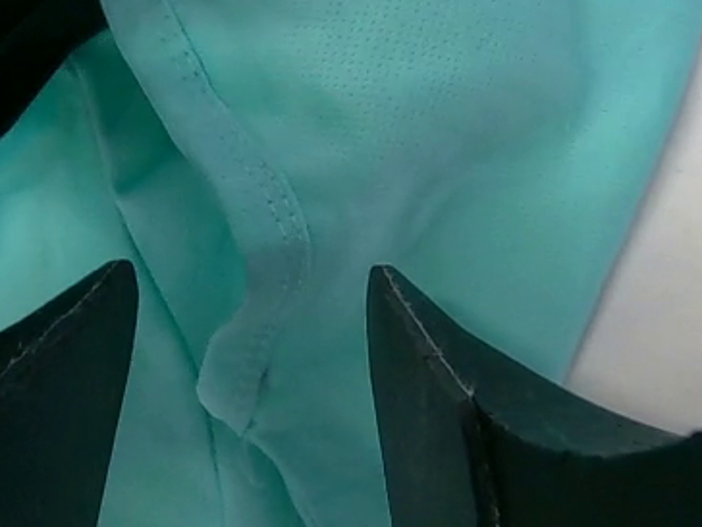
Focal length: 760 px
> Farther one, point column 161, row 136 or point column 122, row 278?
point column 161, row 136
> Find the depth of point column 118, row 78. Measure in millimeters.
214
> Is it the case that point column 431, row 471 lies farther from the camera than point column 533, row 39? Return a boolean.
false
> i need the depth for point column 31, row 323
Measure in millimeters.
107
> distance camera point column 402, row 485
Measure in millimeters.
114
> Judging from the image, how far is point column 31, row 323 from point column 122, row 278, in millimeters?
32
